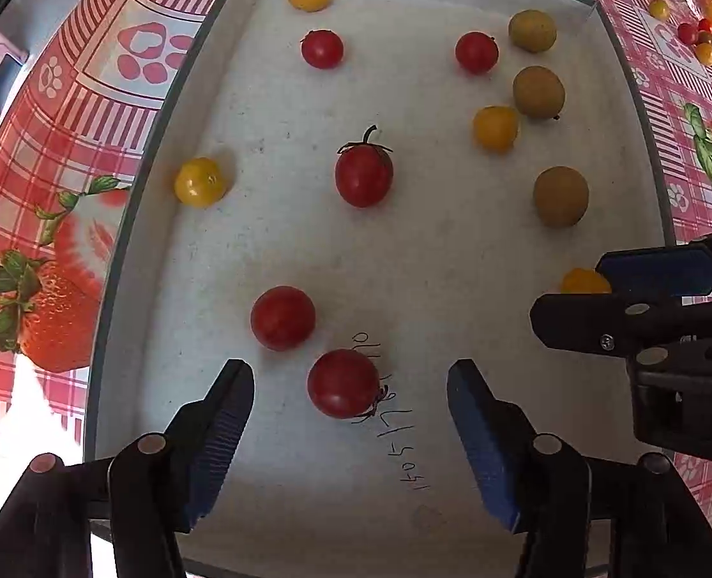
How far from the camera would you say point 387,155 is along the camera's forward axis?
0.140m

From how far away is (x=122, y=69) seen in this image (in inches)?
5.97

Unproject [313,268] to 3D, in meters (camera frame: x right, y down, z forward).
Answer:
(-0.016, -0.008, 0.146)

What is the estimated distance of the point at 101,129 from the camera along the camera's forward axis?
0.146m

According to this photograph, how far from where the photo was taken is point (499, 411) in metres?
0.089

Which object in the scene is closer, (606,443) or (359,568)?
(359,568)

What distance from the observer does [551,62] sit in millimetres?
178

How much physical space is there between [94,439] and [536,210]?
18.6 cm

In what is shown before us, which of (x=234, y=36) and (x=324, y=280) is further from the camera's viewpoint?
(x=234, y=36)

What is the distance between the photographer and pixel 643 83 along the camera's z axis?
0.187 metres

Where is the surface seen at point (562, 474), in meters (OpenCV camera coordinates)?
(0.041, 0.038, 0.064)

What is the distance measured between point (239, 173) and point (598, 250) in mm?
161

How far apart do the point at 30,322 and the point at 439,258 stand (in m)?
0.170

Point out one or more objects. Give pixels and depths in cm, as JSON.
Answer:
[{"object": "tray", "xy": [437, 489], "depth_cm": 13.1}, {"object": "red tomato", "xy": [344, 383], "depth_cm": 11.9}]

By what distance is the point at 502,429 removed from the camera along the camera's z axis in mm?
82

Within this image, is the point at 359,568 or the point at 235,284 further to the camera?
the point at 235,284

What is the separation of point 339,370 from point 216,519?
0.079m

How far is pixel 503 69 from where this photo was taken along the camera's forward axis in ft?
0.570
